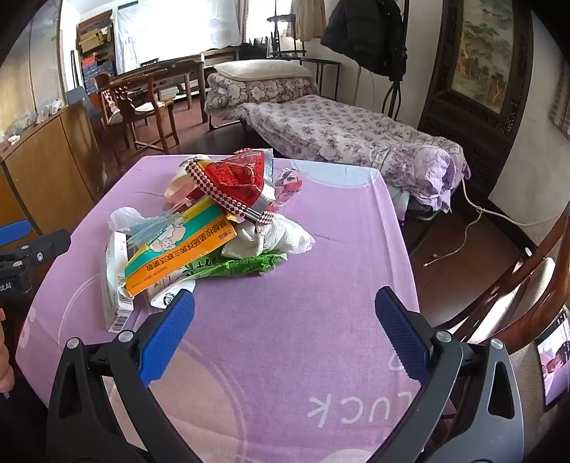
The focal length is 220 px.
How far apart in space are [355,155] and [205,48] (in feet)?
10.606

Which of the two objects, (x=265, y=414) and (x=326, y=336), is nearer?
(x=265, y=414)

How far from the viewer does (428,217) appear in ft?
1.949

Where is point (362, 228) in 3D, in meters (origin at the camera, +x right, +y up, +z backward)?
(0.092, -0.001, -0.252)

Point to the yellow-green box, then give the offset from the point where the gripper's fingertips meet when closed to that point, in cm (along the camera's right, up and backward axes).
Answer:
[177,249], offset (-8.6, 2.0, -2.9)

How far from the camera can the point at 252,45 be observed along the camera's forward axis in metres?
2.372

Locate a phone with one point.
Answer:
[554, 360]

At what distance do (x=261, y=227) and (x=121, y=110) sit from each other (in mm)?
1425

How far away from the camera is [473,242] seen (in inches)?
35.77

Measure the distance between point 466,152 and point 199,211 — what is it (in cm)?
129.5

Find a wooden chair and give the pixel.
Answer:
[527, 285]

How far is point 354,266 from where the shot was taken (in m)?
0.214

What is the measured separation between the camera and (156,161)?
1.217 ft

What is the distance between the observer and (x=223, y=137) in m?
1.625

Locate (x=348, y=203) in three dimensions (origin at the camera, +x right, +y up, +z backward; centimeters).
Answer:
(8.4, 3.3, -28.5)

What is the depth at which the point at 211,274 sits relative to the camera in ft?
0.573

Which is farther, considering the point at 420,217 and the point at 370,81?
the point at 370,81

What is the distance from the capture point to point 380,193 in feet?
0.997

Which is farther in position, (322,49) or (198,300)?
(322,49)

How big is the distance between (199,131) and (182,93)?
1.622 meters
